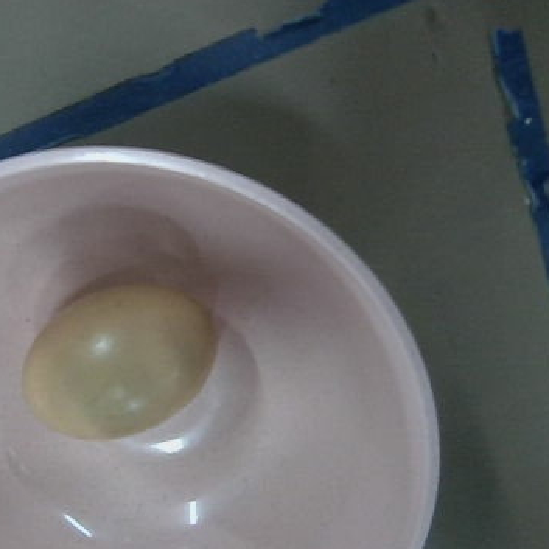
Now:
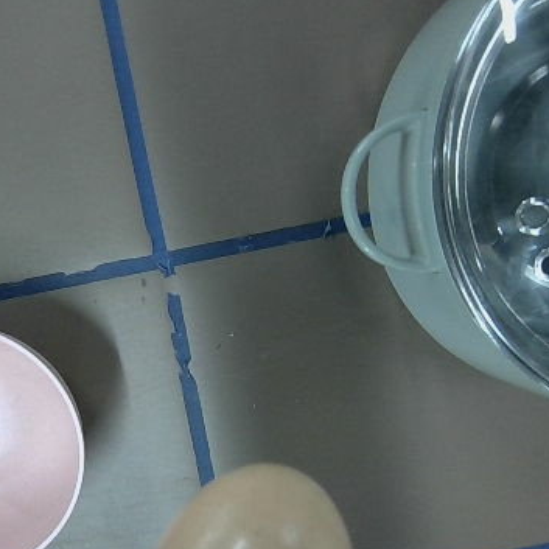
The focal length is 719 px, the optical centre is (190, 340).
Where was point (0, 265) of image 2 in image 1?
[115, 39]
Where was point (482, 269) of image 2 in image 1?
out of view
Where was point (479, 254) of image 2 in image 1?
out of view
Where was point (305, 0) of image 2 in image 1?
out of view
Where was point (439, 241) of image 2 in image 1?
out of view
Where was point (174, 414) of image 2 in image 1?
[524, 295]
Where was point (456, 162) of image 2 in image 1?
out of view
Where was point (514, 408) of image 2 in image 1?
out of view
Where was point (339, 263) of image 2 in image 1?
out of view
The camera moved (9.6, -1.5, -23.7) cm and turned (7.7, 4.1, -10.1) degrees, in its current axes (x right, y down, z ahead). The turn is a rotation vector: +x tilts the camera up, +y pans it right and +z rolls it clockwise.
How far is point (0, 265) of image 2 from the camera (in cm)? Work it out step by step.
Match in image 1: (115, 39)
Lens distortion: small
With the camera's turn undone = (115, 39) rotated by (-7.7, -4.1, 10.1) degrees = (111, 133)
Shift in y = 133 - 265 = -132 px
Pixels from centre = 133 - 340 = -207 px
Depth = (focal length * move down - pixels from centre * move ahead) / shift = (719 * (-1.5) - (-207) * (-23.7)) / (-132) = (-1078.5 - 4905.9) / (-132) = -5984.4 / (-132) = 45.3 cm
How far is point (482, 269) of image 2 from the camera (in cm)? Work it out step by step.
Match in image 1: out of view, so can't triangulate
Depth ~ 31.7 cm
